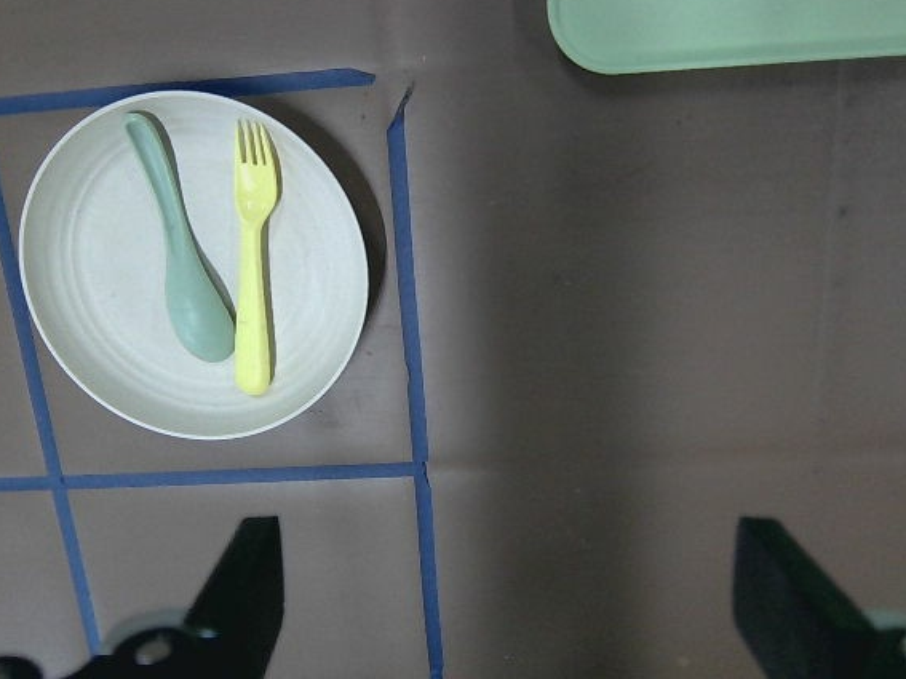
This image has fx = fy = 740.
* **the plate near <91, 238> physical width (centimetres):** 19.8
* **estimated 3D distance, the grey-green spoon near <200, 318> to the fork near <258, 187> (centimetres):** 8.6
